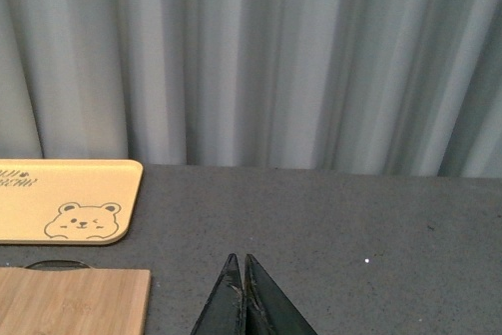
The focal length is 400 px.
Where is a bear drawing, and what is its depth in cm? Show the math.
Location: (78, 222)
Edges: (53, 220), (116, 222)
Size in pixels = sqrt((116 - 53)**2 + (222 - 220)**2) = 63 px
True size ~ 9.4 cm
Distance = focal length * true size / size in pixels = 400 * 9.4 / 63 = 59.7 cm
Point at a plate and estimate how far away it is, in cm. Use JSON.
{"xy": [33, 202], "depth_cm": 62.9}
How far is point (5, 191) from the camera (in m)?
0.66
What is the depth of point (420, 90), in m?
0.67
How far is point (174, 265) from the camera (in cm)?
50.7
